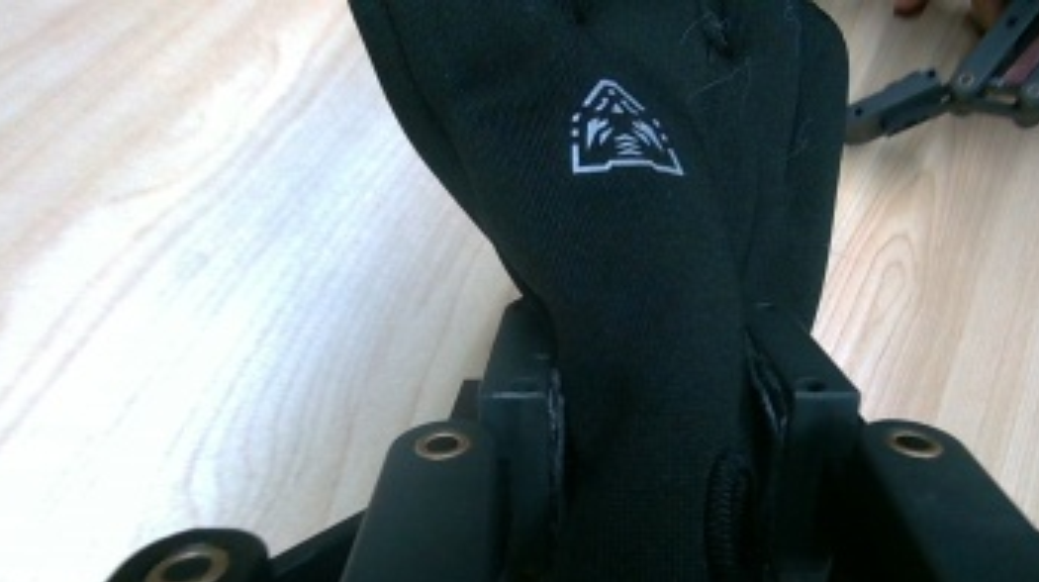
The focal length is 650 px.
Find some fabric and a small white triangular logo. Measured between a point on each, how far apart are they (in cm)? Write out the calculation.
Fabric: at (651, 387), depth ≈ 8.8 cm
Small white triangular logo: at (624, 132), depth ≈ 9.6 cm
Offset in the image plane ≈ 3.8 cm
Depth offset = 9.6 - 8.8 = 0.8 cm
Total distance = sqrt(offset in the image plane^2 + depth offset^2) = sqrt(3.8^2 + 0.8^2) = 3.9 cm
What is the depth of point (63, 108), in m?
0.202
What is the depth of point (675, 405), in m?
0.086
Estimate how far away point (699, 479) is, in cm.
8.3
